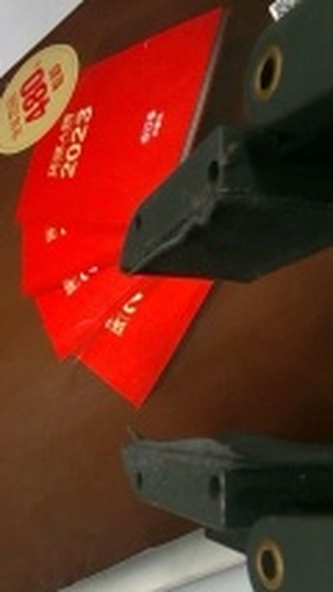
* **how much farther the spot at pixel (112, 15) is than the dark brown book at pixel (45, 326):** 0.052 m
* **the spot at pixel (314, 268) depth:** 0.130 m
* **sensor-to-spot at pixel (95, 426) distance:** 0.145 m
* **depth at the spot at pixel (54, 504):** 0.141 m
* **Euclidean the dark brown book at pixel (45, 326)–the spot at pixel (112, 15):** 0.117 m
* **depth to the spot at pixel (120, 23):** 0.220 m
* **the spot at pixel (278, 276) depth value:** 0.135 m
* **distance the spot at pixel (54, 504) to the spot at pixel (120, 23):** 0.161 m
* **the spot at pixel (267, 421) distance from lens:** 0.121 m
